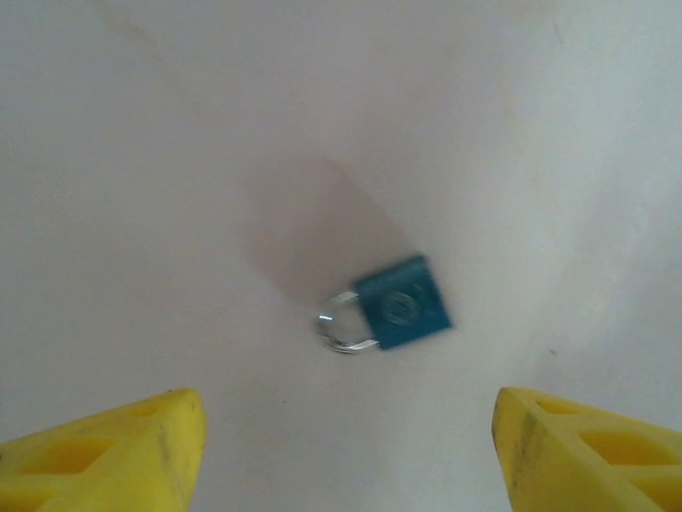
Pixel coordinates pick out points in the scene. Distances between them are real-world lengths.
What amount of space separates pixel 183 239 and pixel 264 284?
0.03 meters

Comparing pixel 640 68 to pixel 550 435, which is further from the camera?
pixel 640 68

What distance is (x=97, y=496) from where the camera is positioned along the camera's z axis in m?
0.06

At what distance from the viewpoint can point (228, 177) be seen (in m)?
0.14

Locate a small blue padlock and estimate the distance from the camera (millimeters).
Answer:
(400,305), 128 millimeters

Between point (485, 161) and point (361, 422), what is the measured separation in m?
0.10

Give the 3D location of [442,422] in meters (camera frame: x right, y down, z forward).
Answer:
(0.035, 0.059, 0.146)

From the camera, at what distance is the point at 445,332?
0.14m

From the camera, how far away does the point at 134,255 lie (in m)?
0.15

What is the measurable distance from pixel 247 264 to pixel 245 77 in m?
0.06

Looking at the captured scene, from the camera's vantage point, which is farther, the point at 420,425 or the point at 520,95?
the point at 420,425

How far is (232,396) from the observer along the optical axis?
156 mm

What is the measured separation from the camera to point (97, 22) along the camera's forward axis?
0.435 feet

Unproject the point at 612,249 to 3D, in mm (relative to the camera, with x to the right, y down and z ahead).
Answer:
(82, -2, 125)

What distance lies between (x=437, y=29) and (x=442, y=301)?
0.259ft

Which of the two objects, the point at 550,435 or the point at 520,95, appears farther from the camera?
the point at 520,95

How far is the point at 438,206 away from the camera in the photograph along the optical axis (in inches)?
5.12

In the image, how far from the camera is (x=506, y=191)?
126 mm
